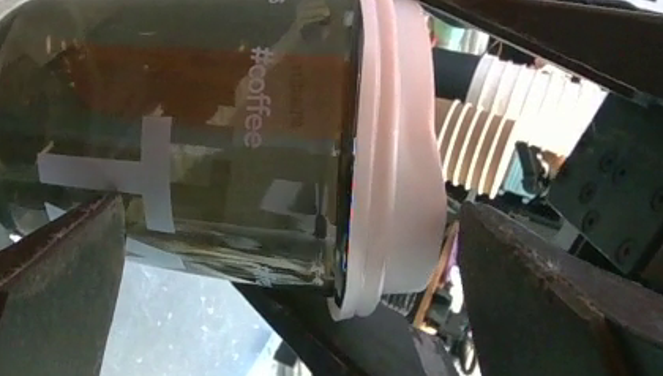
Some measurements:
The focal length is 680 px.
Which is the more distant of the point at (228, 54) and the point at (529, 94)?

point at (529, 94)

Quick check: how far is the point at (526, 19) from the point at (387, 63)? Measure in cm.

3.5

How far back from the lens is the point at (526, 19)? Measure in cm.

15.1

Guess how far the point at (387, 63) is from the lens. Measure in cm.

14.1

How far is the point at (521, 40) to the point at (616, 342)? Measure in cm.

9.0

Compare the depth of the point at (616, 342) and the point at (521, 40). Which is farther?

point at (521, 40)

